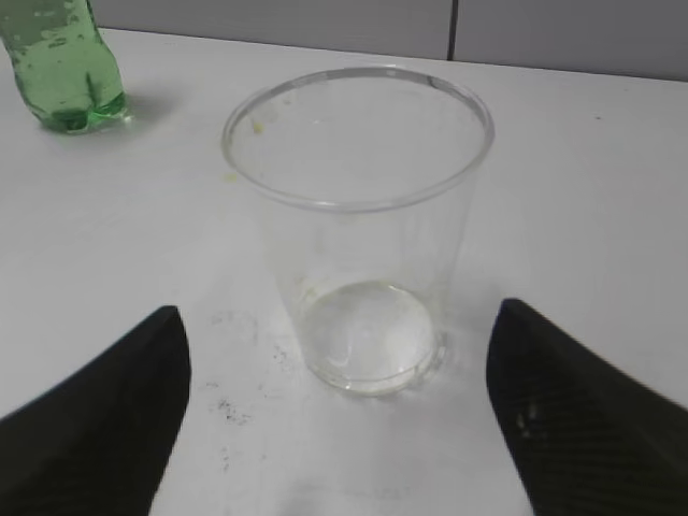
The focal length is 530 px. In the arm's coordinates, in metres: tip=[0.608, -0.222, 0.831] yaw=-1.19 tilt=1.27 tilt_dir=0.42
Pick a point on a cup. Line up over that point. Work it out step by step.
Cup: pixel (361, 158)
Spot straight below the gripper: (362, 475)
Offset right in the picture ≈ 0.007 m
Offset up in the picture ≈ 0.099 m
Picture right, in the arm's axes = (cos(yaw), sin(yaw)) = (cos(-1.19), sin(-1.19)) = (0.372, -0.928)
Picture up, in the arm's axes = (-sin(yaw), cos(yaw)) = (0.928, 0.372)
Move = offset right × picture right + offset up × picture up = 0.007 × (0.372, -0.928) + 0.099 × (0.928, 0.372) = (0.094, 0.030) m
Goal = tip + move = (0.608, -0.222) + (0.094, 0.030) = (0.702, -0.192) m
Distance to move = √(0.094² + 0.030²) = 0.099 m
Already lined up (within 0.02 m)? 0.099 ≥ 0.02, so no
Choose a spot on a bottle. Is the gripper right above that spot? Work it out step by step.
Bottle: pixel (62, 61)
Spot straight below the gripper: (362, 475)
Offset right in the picture ≈ -0.164 m
Offset up in the picture ≈ 0.234 m
Picture right, in the arm's axes = (cos(yaw), sin(yaw)) = (cos(-1.19), sin(-1.19)) = (0.372, -0.928)
Picture up, in the arm's axes = (-sin(yaw), cos(yaw)) = (0.928, 0.372)
Move = offset right × picture right + offset up × picture up = -0.164 × (0.372, -0.928) + 0.234 × (0.928, 0.372) = (0.156, 0.239) m
Goal = tip + move = (0.608, -0.222) + (0.156, 0.239) = (0.764, 0.017) m
Distance to move = √(0.156² + 0.239²) = 0.285 m
Lined up (within 0.02 m)? 0.285 ≥ 0.02, so no
